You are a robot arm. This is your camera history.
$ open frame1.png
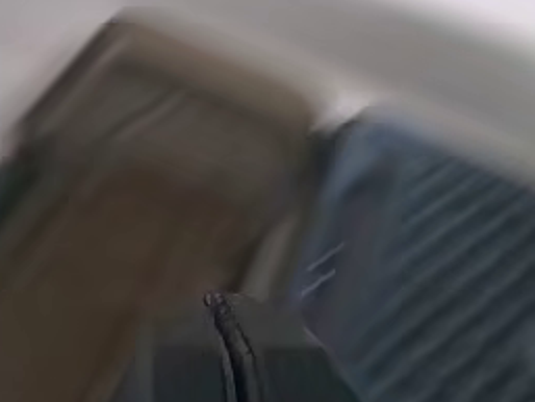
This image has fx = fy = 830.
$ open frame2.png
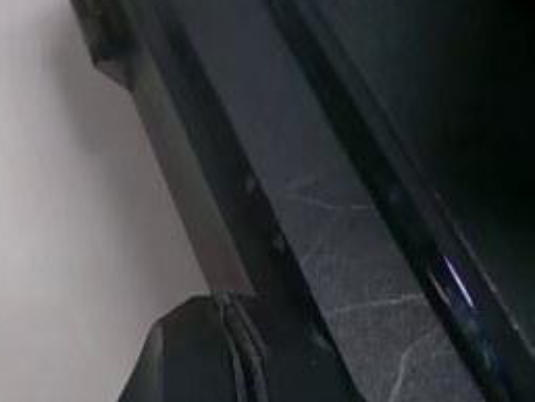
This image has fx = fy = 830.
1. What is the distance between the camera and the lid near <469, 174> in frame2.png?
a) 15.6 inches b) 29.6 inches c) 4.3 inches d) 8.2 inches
c) 4.3 inches
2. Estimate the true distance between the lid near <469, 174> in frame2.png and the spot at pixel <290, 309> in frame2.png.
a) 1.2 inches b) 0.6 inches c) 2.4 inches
a) 1.2 inches
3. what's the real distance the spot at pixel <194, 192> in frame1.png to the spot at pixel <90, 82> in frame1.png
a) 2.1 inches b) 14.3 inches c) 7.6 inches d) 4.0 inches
a) 2.1 inches
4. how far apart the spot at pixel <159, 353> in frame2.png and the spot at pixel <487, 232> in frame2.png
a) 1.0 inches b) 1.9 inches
b) 1.9 inches
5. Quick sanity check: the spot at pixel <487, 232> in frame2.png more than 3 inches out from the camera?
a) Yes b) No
a) Yes
